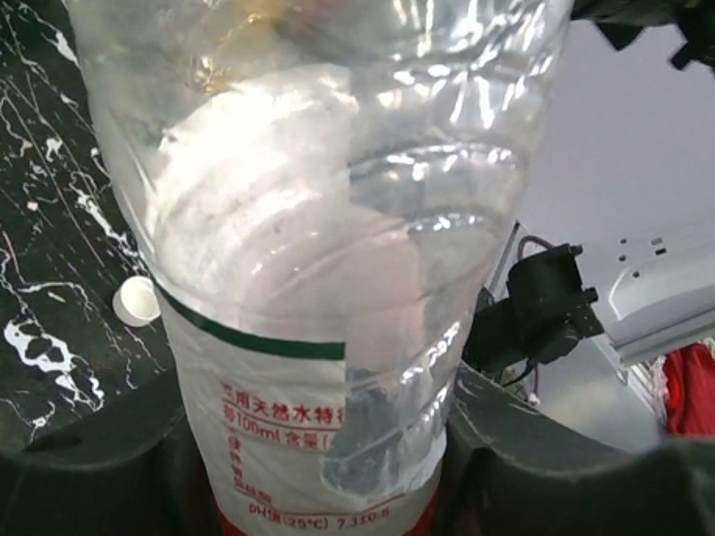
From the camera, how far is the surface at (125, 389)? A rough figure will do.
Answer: 0.37 m
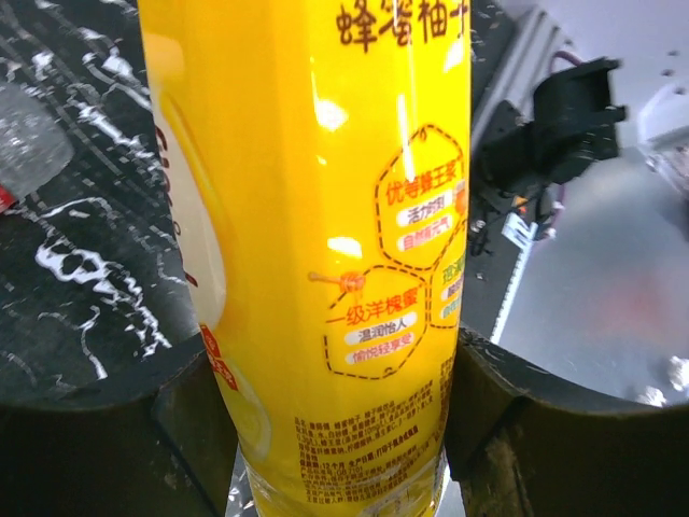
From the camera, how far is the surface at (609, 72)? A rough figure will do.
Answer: 0.35 m
